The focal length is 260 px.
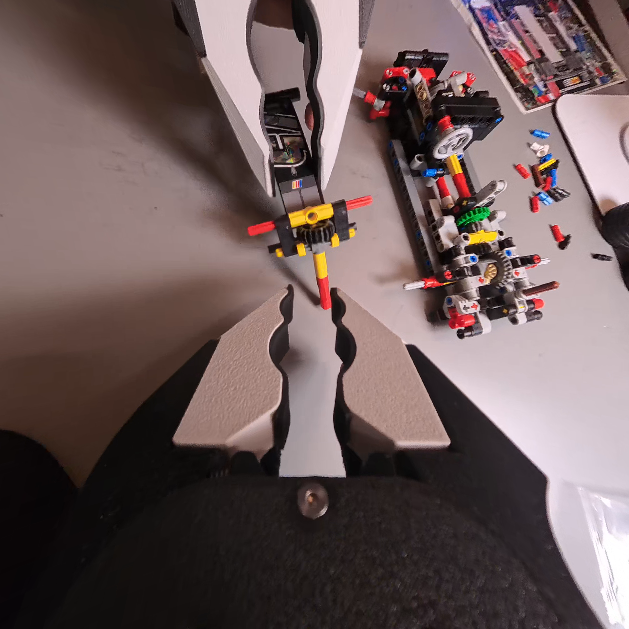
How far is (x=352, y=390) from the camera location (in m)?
0.076

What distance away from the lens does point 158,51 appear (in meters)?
0.197

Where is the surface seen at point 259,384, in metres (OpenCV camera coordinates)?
(-0.016, 0.021, 0.078)

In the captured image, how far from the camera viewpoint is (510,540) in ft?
0.155

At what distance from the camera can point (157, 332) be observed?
0.515ft

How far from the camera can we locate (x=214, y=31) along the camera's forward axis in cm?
11.0

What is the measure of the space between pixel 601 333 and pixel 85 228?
0.404 metres

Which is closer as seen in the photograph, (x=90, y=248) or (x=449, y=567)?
(x=449, y=567)

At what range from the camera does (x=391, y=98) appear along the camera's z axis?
207 millimetres

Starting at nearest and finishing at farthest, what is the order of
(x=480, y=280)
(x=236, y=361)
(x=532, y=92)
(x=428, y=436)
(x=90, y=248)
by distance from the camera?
(x=428, y=436), (x=236, y=361), (x=90, y=248), (x=480, y=280), (x=532, y=92)

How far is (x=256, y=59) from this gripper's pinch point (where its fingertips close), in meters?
0.208

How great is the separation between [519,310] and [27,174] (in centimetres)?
32.0

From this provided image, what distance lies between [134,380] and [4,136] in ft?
0.561

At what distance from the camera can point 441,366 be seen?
192mm

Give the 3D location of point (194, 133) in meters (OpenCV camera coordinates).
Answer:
(-0.086, -0.130, 0.189)

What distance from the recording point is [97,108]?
178 mm

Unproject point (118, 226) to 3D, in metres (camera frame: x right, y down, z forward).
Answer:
(-0.123, -0.055, 0.165)

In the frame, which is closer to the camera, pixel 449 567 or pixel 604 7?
pixel 449 567

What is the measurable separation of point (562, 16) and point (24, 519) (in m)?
0.668

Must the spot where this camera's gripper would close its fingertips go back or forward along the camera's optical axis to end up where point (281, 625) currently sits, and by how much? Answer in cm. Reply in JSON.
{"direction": "back", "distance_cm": 11.6}

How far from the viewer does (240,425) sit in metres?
0.066

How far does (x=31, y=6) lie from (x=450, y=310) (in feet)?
1.181

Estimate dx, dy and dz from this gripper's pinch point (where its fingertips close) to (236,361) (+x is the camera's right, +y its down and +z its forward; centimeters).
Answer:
(-2.5, 3.0, -6.7)

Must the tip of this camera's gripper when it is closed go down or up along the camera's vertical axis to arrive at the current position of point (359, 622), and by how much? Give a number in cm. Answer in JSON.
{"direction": "down", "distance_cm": 5.8}

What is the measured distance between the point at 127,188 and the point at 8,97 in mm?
91

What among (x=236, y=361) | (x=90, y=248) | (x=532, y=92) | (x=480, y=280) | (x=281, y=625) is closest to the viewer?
(x=281, y=625)
